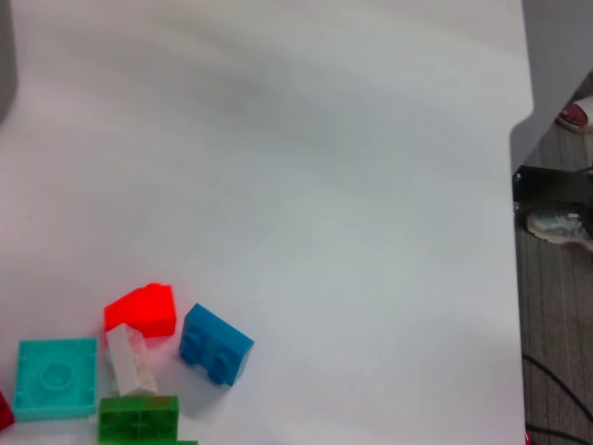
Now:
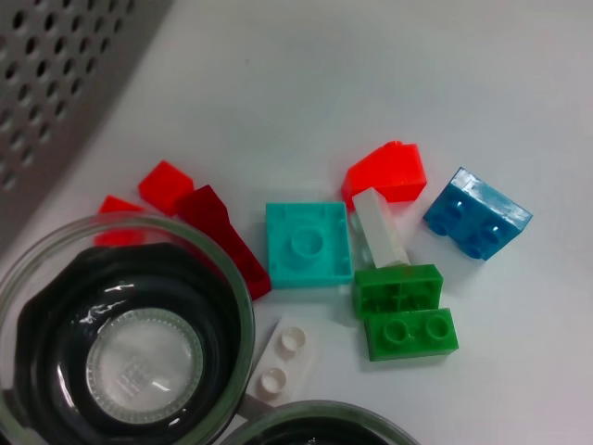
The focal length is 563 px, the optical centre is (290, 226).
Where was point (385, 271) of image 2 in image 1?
[127, 398]
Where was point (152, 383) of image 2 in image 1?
out of view
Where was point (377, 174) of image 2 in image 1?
[133, 312]
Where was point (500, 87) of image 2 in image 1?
[258, 239]
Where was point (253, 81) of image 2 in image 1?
[33, 232]
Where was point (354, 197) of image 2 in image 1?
[108, 333]
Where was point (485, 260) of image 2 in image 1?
[230, 386]
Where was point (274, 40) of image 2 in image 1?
[60, 198]
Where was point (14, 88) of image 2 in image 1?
out of view
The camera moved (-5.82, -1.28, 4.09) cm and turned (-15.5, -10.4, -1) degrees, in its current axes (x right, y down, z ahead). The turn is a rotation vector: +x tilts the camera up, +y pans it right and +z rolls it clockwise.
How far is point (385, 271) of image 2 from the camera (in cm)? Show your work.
Match in image 1: (127, 398)
Lens distortion: small
Corrected for the turn = (127, 398) rotated by (15.5, 10.4, 1) degrees = (237, 235)
Disparity in x = 237 - 385 = -148 px
Pixels from centre = 237 - 290 = -53 px
Depth = (focal length · move right - pixels from centre · move ahead) / disparity = (563 · (-5.82) - (-53) · 4.09) / (-148) = (-3276.66 - (-216.77)) / (-148) = -3059.89 / (-148) = 20.7 cm
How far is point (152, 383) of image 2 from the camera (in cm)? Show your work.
Match in image 1: out of view, so can't triangulate
Depth by eye ≈ 19.5 cm
